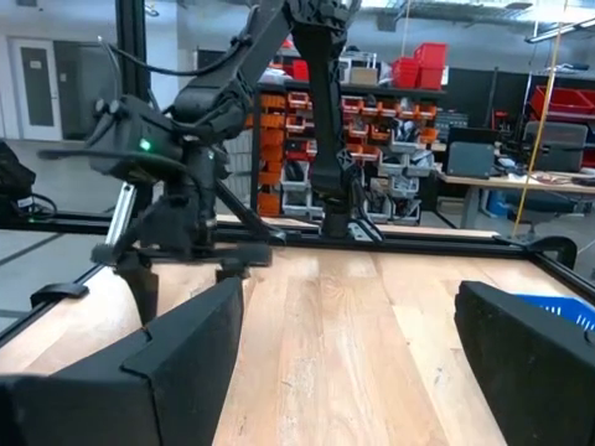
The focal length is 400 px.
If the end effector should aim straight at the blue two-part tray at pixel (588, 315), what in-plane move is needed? Move the gripper 11.6 inches right and 7.4 inches down.
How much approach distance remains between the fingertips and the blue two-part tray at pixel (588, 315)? Approximately 10.9 inches.
